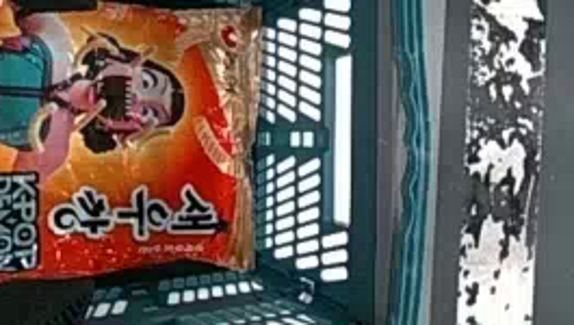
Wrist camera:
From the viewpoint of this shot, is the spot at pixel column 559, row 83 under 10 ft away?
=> Yes.
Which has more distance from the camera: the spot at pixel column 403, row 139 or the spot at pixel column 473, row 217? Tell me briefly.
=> The spot at pixel column 473, row 217 is deeper.
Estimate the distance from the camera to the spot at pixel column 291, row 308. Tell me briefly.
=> 0.8 ft.
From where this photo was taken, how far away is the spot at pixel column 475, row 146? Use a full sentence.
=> The camera is 5.2 ft from the spot at pixel column 475, row 146.
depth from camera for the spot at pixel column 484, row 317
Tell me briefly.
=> About 5.4 ft.
